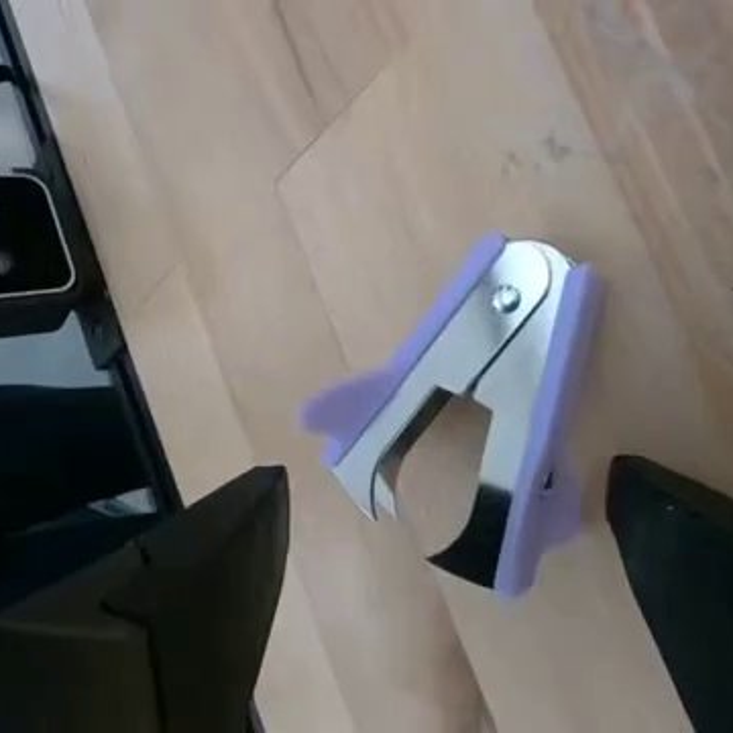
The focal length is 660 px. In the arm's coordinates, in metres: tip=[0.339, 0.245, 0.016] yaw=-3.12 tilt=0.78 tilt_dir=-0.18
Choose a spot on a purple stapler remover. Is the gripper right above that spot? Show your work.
Purple stapler remover: pixel (542, 398)
Where the gripper would land: (499, 462)
Error right in the picture ≈ 0.014 m
Error up in the picture ≈ 0.017 m
Picture right, in the arm's axes = (cos(yaw), sin(yaw)) = (cos(-3.12), sin(-3.12)) = (-1.000, -0.022)
Picture up, in the arm's axes = (-sin(yaw), cos(yaw)) = (0.022, -1.000)
Move = error right · picture right + error up · picture up = 0.014 · (-1.000, -0.022) + 0.017 · (0.022, -1.000) = (-0.014, -0.017) m
Goal = tip + move = (0.339, 0.245) + (-0.014, -0.017) = (0.325, 0.228) m
Distance to move = √((-0.014)² + (-0.017)²) = 0.022 m
Lined up (within 0.02 m)? 0.022 ≥ 0.02, so no
